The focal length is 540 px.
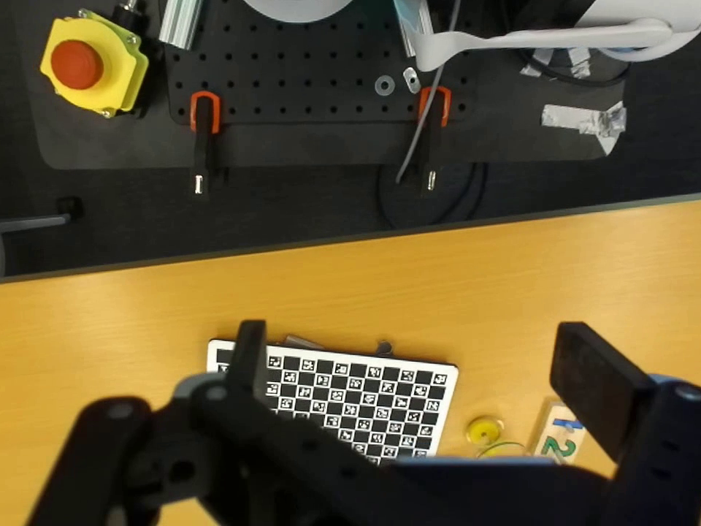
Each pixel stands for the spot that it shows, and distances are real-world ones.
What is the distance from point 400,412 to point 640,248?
0.335 meters

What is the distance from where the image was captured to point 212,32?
0.514m

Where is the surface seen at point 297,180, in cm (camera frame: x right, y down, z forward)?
(-15.5, -24.0, 154.0)

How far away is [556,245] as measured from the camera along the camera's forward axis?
2.048 ft

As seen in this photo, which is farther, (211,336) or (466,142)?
(211,336)

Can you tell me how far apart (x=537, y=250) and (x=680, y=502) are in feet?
1.869

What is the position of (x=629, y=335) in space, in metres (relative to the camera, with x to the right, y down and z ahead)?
(0.331, 0.087, 0.666)

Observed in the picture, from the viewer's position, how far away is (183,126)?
548 mm

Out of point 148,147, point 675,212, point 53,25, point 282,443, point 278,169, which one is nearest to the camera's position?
point 282,443

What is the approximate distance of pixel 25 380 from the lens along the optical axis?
65.0 cm

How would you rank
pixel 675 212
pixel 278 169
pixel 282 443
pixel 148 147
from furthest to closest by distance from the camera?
pixel 278 169 → pixel 675 212 → pixel 148 147 → pixel 282 443

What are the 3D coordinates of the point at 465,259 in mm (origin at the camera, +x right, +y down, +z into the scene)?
(130, -4, 624)

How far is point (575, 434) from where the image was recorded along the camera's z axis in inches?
27.50

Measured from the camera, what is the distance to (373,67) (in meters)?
0.534

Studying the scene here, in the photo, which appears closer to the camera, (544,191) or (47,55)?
(47,55)

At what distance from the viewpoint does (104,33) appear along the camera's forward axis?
0.462m

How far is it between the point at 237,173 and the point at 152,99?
1.005 m

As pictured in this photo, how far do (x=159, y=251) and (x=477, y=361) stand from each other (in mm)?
1199

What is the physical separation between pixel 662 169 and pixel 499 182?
0.451 meters

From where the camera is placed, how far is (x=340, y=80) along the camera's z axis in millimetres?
536

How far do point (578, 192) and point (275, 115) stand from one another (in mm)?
1265

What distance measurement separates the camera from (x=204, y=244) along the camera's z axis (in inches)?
62.82

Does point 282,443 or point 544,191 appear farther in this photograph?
point 544,191
